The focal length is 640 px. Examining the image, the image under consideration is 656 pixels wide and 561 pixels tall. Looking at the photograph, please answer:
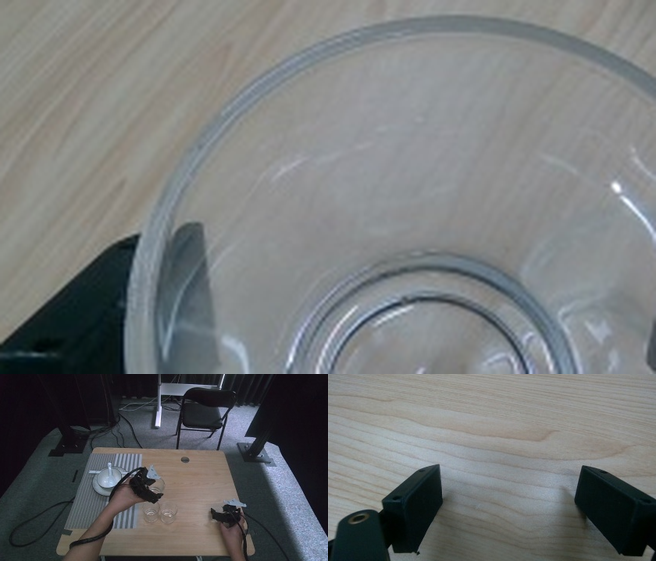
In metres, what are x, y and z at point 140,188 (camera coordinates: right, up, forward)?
(-0.099, -0.002, 0.351)

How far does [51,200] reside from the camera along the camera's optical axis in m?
0.36

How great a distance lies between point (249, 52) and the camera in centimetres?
37.9

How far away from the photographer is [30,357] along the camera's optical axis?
0.07 metres

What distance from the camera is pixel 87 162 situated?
36.6cm

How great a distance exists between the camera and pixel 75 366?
0.07 meters

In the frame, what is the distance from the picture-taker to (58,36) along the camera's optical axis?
1.357 feet

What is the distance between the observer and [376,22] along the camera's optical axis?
370mm

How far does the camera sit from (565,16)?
347mm

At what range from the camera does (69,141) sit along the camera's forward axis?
375 mm

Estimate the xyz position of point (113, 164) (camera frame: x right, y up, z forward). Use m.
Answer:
(-0.116, 0.011, 0.362)

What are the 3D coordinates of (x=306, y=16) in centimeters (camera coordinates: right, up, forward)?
(-1.2, 9.7, 38.3)

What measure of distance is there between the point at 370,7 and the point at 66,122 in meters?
0.19

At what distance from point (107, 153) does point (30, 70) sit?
0.09 metres
